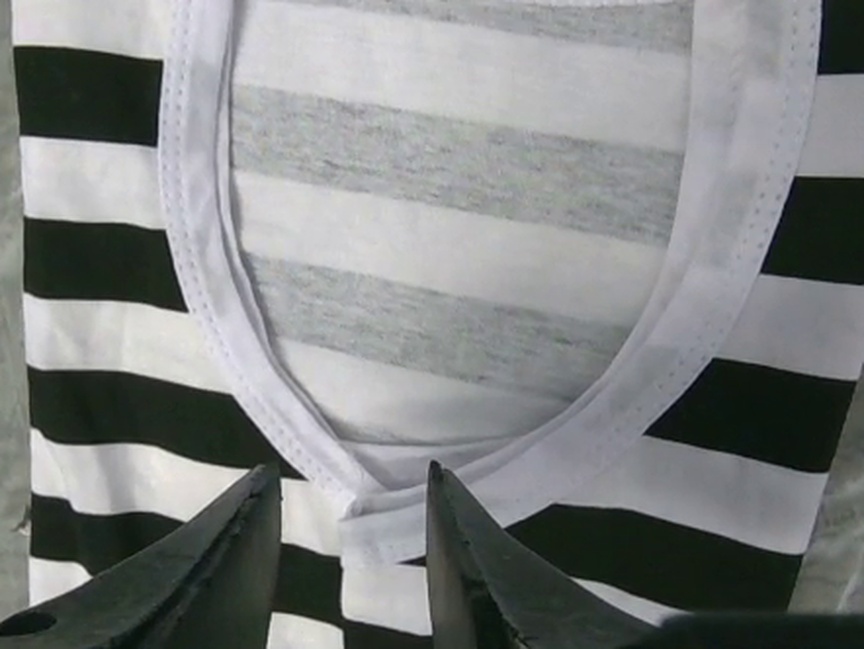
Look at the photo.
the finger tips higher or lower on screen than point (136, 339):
lower
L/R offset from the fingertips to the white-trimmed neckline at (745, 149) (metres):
0.082 to the right
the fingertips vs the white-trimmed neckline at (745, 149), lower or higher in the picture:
lower
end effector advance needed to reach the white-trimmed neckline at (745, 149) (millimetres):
60
